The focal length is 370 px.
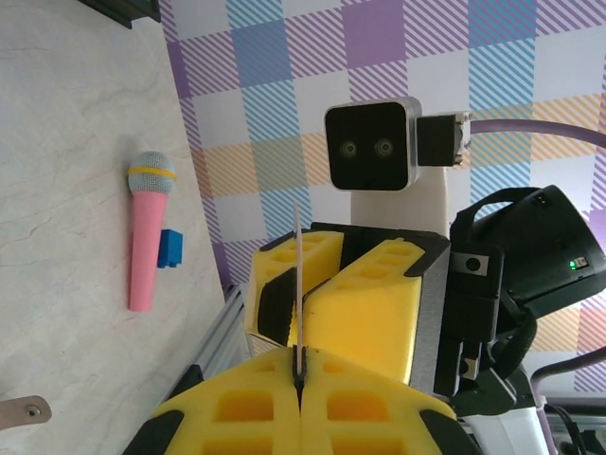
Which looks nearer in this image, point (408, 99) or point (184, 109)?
point (408, 99)

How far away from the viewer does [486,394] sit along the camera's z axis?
9.71 inches

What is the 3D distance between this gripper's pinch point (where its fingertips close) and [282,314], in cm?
2.9

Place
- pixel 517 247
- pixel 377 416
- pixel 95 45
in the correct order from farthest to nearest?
pixel 95 45 > pixel 517 247 > pixel 377 416

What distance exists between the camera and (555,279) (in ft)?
0.691

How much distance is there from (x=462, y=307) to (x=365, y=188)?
0.230 feet

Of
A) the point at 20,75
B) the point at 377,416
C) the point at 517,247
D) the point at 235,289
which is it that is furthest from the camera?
the point at 235,289

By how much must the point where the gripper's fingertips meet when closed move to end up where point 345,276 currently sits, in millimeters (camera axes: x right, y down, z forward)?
(15, -20, 28)

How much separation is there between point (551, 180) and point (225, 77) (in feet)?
1.804

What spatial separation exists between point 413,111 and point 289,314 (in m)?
0.107

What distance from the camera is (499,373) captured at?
24.4cm

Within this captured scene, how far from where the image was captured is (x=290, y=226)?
0.681 metres

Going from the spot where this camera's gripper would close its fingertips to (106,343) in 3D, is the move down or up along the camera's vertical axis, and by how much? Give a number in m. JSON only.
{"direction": "down", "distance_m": 0.080}

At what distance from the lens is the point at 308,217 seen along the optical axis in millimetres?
671

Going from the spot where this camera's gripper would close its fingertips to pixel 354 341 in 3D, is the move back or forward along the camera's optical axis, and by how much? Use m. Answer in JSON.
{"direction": "forward", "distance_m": 0.018}

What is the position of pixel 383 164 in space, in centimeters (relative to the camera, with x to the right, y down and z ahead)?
(4.0, -3.0, 17.4)

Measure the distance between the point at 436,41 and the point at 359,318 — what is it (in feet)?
1.858

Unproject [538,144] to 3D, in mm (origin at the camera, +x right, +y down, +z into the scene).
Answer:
(371, -130, 568)

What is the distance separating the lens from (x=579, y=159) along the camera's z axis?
1.866ft

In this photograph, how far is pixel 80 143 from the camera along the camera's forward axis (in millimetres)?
357

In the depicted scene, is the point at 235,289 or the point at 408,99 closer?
the point at 408,99

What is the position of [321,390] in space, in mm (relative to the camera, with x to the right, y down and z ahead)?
(4, 30, 68)

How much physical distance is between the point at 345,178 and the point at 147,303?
1.029ft

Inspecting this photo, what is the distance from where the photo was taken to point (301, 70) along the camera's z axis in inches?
23.27

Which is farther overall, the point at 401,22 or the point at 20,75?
the point at 401,22

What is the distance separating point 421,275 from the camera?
11.9 cm

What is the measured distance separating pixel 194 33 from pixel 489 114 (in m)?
0.483
